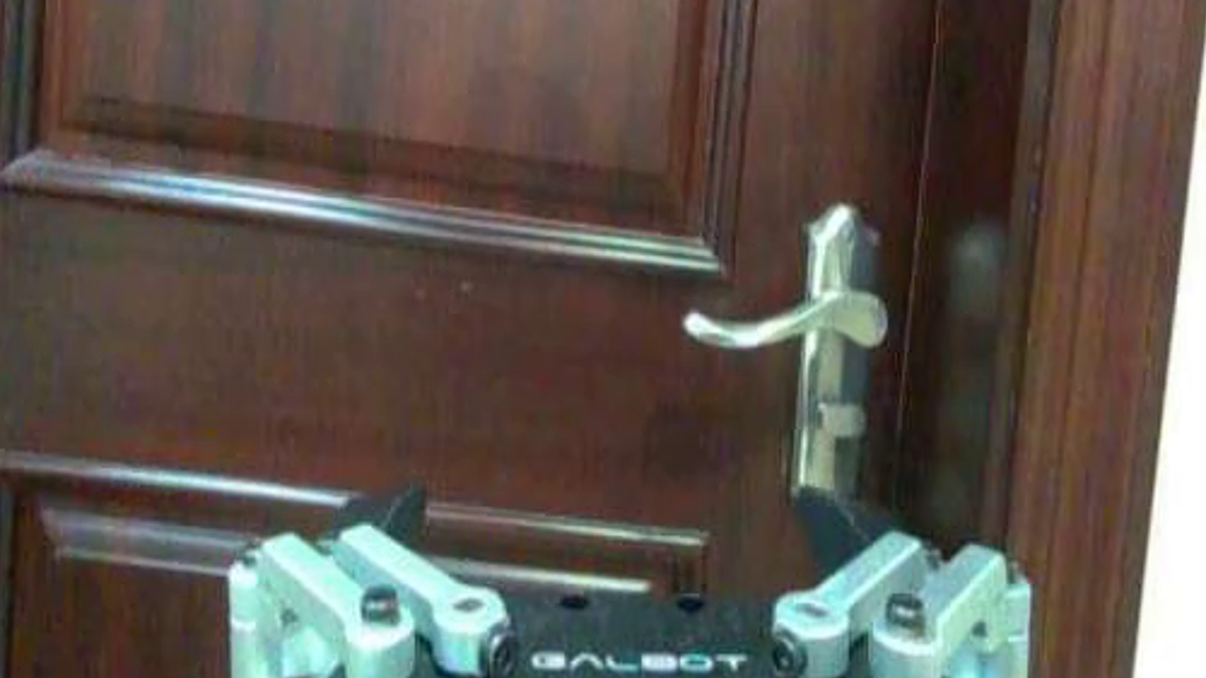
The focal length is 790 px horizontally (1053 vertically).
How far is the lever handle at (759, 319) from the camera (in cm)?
46.6
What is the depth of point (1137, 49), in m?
0.378
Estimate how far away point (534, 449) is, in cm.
48.8
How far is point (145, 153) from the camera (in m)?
0.472
